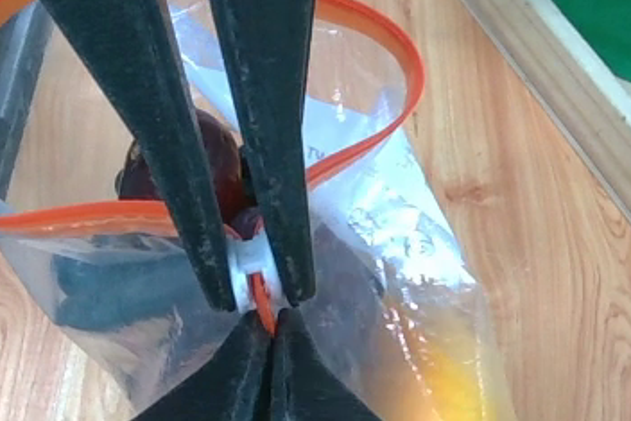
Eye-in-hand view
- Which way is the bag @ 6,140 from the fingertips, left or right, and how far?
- left: 17.8 cm
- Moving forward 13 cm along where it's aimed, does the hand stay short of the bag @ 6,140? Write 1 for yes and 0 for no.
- 1
